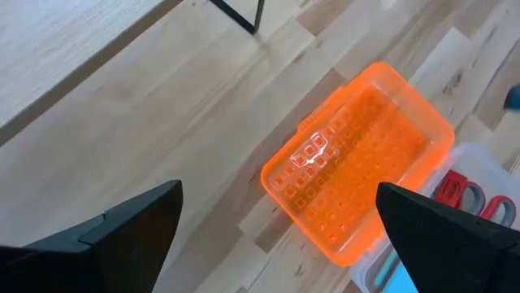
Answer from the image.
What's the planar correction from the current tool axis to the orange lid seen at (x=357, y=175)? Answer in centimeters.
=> It's 10.3 centimeters right and 8.1 centimeters down.
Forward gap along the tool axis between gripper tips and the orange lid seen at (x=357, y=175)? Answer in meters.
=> That'd be 0.187 meters.
